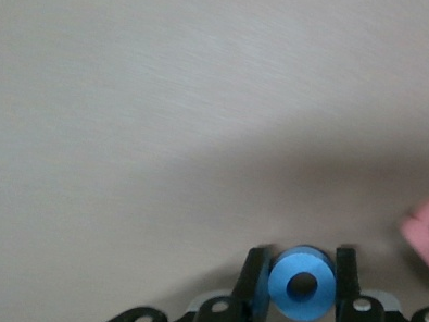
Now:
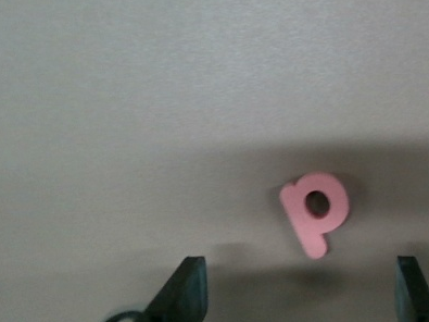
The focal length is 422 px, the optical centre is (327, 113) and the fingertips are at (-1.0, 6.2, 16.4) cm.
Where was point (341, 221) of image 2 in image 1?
out of view
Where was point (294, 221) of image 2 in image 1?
[422, 252]
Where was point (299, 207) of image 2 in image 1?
[426, 238]
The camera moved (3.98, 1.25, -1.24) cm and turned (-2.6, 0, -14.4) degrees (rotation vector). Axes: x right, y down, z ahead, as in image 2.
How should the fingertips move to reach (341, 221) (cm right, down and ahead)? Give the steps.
Same point in image 1: out of view, so can't triangulate
Depth by eye ≈ 17.4 cm
Right of the camera = (x - centre x) * depth / focal length = (341 - 327) * 17.4 / 422 = 0.6 cm
Down from the camera = (y - centre y) * depth / focal length = (221 - 113) * 17.4 / 422 = 4.5 cm
Offset = (right, down, depth) - fingertips = (0.6, 4.5, 17.4) - (-1.0, 6.2, 16.4) = (1.6, -1.7, 1.0) cm
If I closed now, would that point be between the fingertips? maybe
